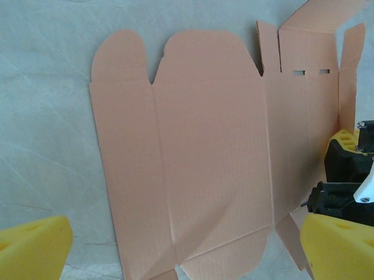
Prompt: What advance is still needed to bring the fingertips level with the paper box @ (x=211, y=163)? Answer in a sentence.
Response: The axial distance from the jaws to the paper box @ (x=211, y=163) is 0.099 metres.

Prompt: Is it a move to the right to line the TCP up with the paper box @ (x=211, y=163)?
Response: yep

